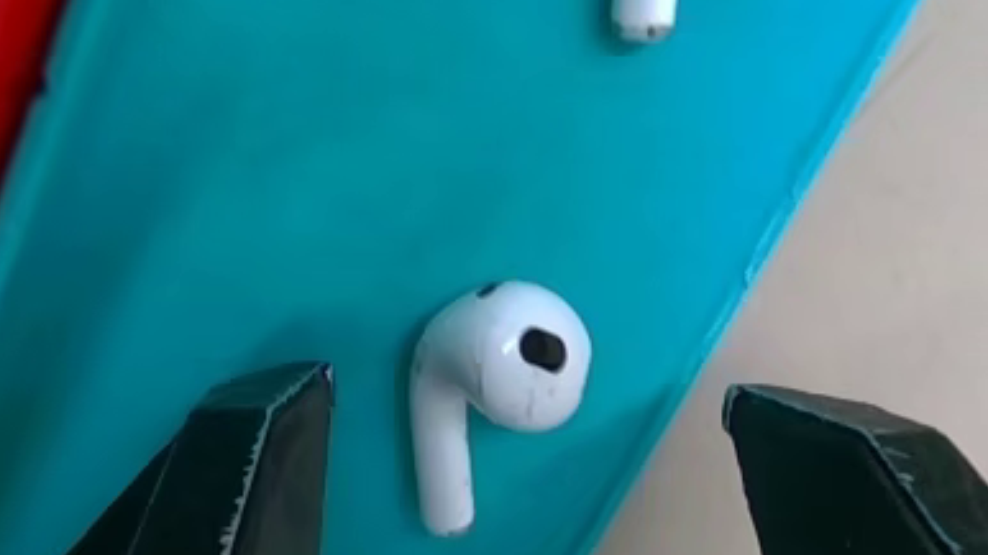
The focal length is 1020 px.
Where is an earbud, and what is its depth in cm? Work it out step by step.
Location: (508, 349)
Endpoints: (415, 461), (562, 300)
Apparent size = √((562 - 415)² + (461 - 300)²) = 218 px
True size ≈ 2.3 cm
Distance = focal length × true size / apparent size = 1020 × 2.3 / 218 = 10.8 cm
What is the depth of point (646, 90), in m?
0.11
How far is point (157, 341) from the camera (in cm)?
10.0
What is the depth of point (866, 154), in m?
0.12
